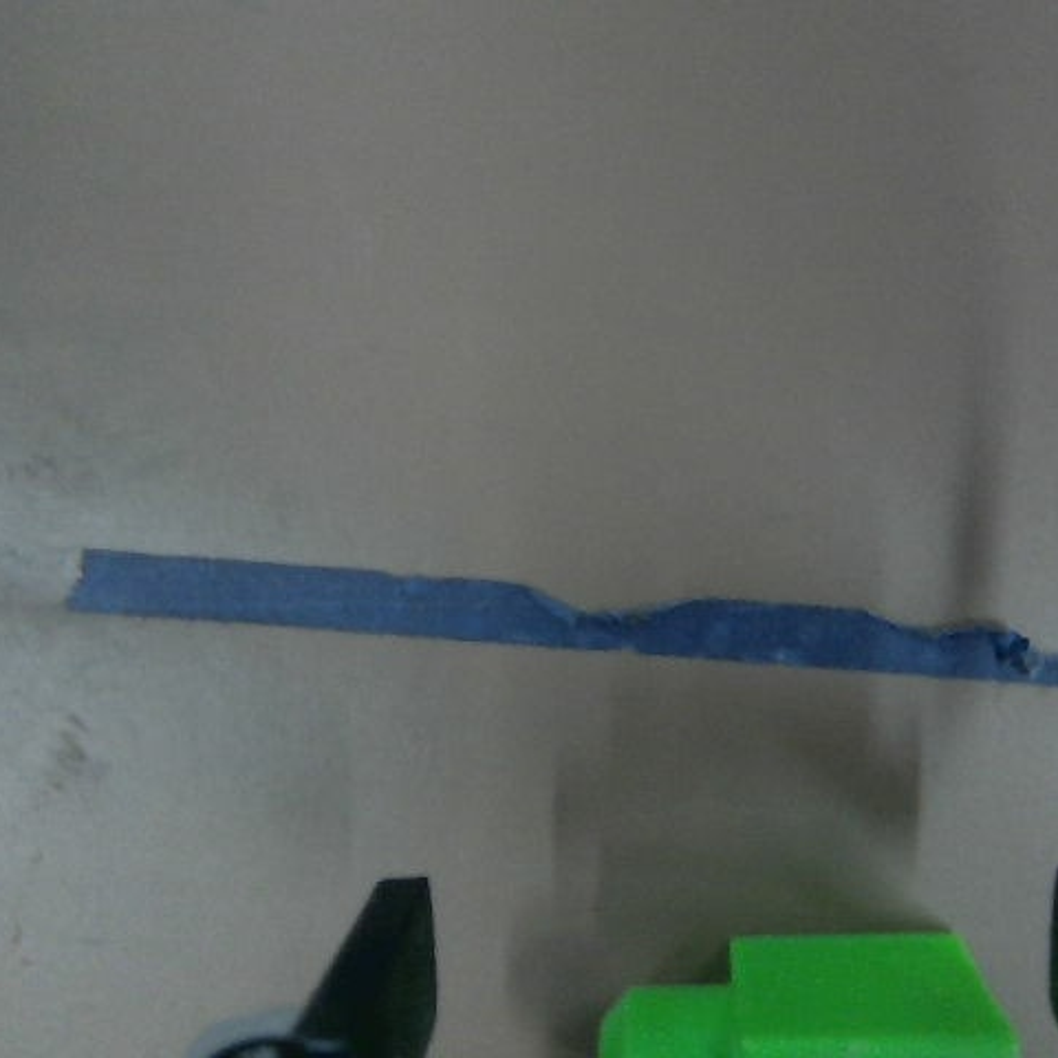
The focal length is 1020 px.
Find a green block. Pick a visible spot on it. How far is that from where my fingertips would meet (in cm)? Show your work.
Where the fingertips would meet: pixel (739, 905), depth ≈ 16.0 cm
Green block: pixel (884, 992), depth ≈ 14.9 cm
Ahead = object depth − fingertip depth = 14.9 − 16.0 = -1.1 cm
Right of the fingertips ≈ 2.1 cm
Down from the fingertips ≈ 0.9 cm
Distance = √(ahead² + right² + down²) = √((-1.1)² + 2.1² + 0.9²) = 2.5 cm
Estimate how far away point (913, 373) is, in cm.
16.0
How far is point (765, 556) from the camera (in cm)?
16.3
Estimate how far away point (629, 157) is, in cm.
15.8
